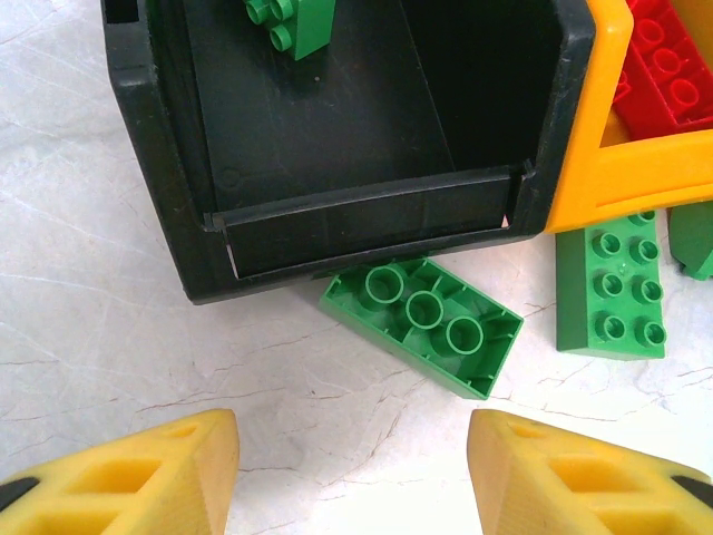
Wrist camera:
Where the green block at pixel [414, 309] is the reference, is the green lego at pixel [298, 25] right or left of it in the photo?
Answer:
left
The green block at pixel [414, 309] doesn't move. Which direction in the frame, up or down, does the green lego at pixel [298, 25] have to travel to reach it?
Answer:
down
